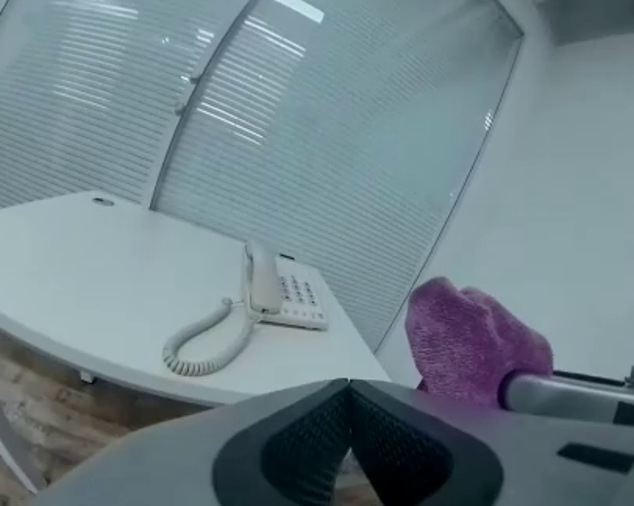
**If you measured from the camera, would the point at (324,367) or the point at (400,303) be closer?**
point at (324,367)

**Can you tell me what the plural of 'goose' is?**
The plural of 'goose' is 'geese'.

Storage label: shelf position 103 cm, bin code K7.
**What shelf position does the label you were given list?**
The label lists a shelf position of 103 cm.

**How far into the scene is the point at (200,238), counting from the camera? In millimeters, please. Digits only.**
660

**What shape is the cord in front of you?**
It is a coiled spiral that bends into a curve.

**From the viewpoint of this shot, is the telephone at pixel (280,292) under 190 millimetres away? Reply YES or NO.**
NO

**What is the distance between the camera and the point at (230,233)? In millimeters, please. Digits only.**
809

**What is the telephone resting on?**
The white table.

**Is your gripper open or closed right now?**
It looks closed.

